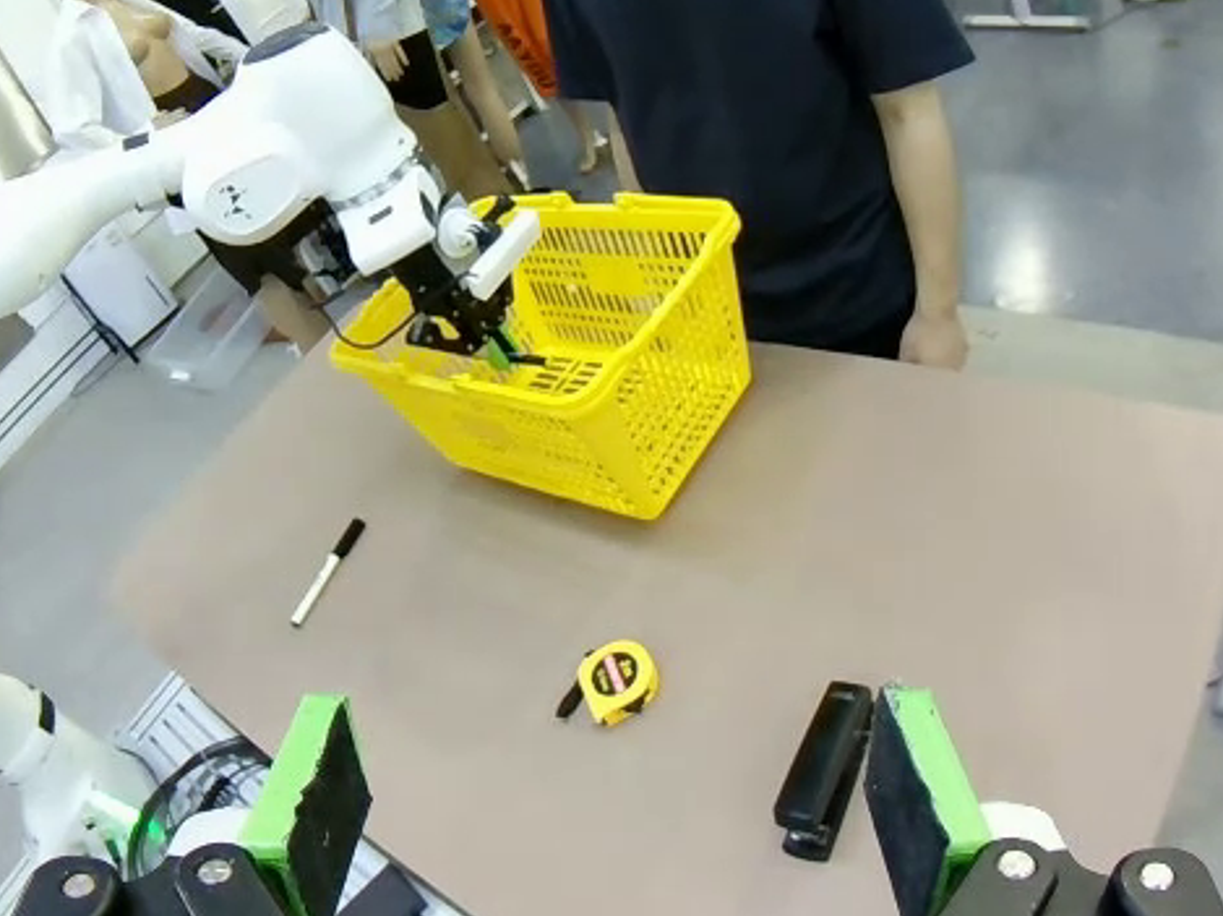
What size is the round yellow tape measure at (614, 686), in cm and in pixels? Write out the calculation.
Actual size: about 6.7 cm
Edge pixels: (596, 720), (637, 644)
Apparent size = sqrt((637 - 596)^2 + (720 - 644)^2) = 86 px
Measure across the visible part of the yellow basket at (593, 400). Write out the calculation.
Actual size: about 27.5 cm
Edge pixels: (507, 478), (585, 205)
Apparent size = sqrt((585 - 507)^2 + (478 - 205)^2) = 284 px
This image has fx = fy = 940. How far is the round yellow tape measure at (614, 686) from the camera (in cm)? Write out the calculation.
Depth = focal length * actual size / apparent size = 940 * 6.7 / 86 = 73.2 cm
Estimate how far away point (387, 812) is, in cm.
71.6
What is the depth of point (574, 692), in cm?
72.4
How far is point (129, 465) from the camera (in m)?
3.241
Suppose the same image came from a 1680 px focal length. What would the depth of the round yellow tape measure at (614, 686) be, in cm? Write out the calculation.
Depth = focal length * actual size / apparent size = 1680 * 6.7 / 86 = 130.9 cm
